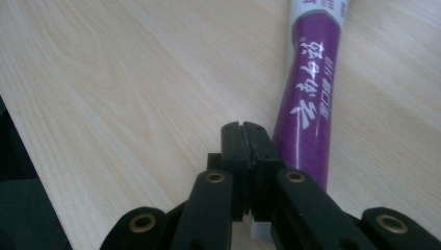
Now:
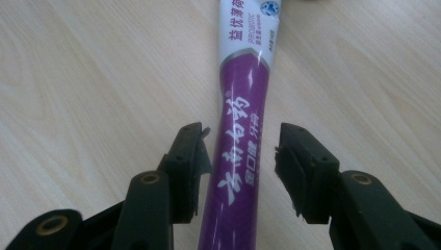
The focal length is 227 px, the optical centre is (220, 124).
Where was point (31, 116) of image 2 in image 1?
[103, 87]
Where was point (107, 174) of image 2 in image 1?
[174, 134]
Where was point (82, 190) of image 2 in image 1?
[150, 149]
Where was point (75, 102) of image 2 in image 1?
[142, 74]
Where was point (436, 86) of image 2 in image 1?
out of view
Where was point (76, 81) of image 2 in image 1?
[143, 57]
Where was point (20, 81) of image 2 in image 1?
[94, 60]
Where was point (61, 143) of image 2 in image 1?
[130, 108]
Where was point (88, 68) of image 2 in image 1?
[155, 46]
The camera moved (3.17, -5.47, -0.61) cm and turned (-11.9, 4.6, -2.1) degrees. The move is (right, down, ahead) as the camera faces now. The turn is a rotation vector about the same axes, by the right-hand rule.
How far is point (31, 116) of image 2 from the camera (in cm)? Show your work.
In image 1: (103, 87)
Lens distortion: small
Without the rotation = (103, 87) rotated by (11.9, -4.6, 2.1) degrees = (73, 28)
Disparity in y = 28 - 116 = -88 px
Pixels from centre = 28 - 124 = -96 px
Depth = (focal length * move down - pixels from centre * move ahead) / disparity = (227 * (-5.47) - (-96) * (-0.61)) / (-88) = (-1241.69 - 58.56) / (-88) = -1300.25 / (-88) = 14.8 cm
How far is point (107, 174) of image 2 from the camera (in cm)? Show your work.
In image 1: (174, 134)
Lens distortion: small
Without the rotation = (174, 134) rotated by (11.9, -4.6, 2.1) degrees = (154, 84)
Disparity in y = 84 - 174 = -90 px
Pixels from centre = 84 - 124 = -40 px
Depth = (focal length * move down - pixels from centre * move ahead) / disparity = (227 * (-5.47) - (-40) * (-0.61)) / (-90) = (-1241.69 - 24.4) / (-90) = -1266.09 / (-90) = 14.1 cm
